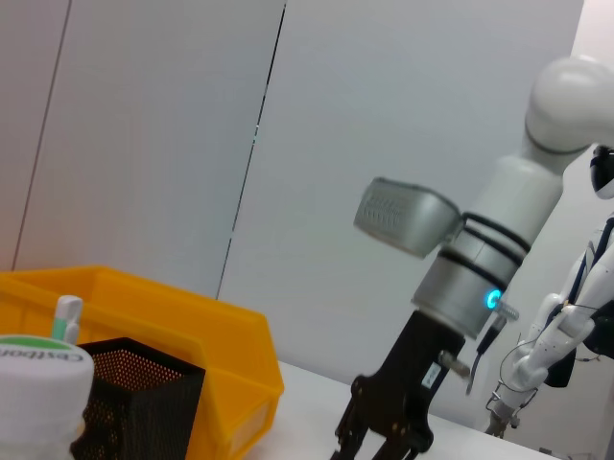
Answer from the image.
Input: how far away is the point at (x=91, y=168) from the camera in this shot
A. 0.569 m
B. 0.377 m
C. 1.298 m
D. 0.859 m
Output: A. 0.569 m
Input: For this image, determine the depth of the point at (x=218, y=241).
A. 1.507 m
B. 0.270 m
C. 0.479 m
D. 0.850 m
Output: D. 0.850 m
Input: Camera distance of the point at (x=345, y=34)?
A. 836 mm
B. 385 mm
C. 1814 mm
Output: A. 836 mm
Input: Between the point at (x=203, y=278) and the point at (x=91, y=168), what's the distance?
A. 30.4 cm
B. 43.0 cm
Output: A. 30.4 cm
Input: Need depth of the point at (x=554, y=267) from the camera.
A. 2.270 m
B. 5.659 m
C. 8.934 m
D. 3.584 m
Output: A. 2.270 m
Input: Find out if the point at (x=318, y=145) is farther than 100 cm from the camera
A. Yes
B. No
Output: B. No
